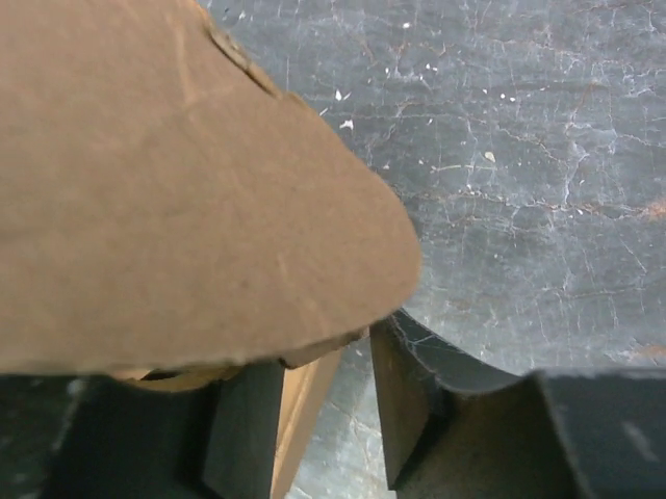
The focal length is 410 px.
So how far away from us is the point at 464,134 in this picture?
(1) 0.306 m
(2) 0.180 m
(1)
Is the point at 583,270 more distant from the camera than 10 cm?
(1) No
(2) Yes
(2)
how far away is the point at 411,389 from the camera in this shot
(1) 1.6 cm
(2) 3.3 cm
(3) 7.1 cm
(3)
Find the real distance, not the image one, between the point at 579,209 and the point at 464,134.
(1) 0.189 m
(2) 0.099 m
(2)
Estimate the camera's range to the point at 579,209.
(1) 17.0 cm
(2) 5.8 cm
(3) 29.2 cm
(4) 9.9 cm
(3)
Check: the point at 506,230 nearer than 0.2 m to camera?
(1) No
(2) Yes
(1)
